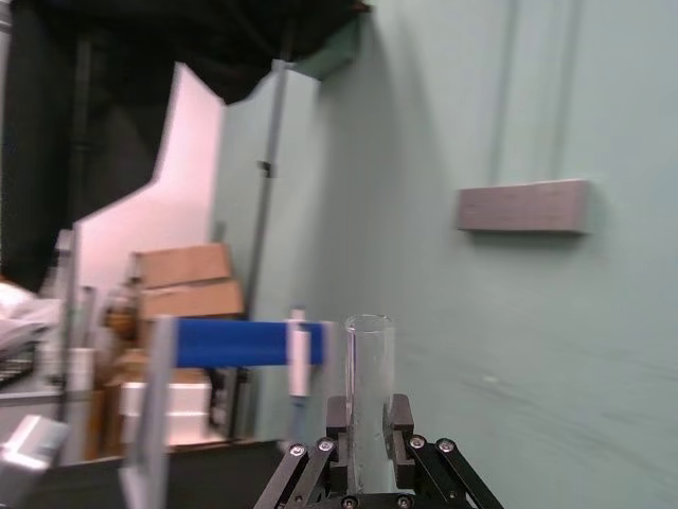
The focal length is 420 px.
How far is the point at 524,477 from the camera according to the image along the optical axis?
745 mm

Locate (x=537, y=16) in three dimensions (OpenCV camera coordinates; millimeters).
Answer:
(383, -482, 813)

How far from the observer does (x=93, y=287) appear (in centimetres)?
237.4

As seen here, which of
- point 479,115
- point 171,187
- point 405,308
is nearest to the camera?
point 479,115

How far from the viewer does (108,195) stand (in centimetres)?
112.7

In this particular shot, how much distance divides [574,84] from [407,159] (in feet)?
1.445

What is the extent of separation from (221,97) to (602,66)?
3.141 feet

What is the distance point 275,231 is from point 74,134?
828mm

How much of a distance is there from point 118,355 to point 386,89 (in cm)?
170.8

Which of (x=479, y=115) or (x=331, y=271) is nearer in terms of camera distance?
(x=479, y=115)

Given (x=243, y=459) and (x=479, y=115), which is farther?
(x=479, y=115)

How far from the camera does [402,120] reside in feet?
3.726

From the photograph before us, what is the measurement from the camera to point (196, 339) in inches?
23.78

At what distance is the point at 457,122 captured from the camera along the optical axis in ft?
3.169

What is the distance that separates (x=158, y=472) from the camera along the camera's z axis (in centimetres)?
53.9

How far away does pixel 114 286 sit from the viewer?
2.430m

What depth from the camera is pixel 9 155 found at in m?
0.933

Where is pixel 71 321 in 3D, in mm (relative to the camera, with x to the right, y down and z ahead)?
(-690, 154, 1050)

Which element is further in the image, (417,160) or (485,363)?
(417,160)

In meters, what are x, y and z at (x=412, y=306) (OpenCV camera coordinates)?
(0.171, 0.113, 1.028)

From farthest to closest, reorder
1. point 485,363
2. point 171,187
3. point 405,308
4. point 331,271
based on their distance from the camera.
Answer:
point 171,187, point 331,271, point 405,308, point 485,363

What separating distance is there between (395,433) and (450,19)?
1.112 meters

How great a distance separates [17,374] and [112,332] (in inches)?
38.14
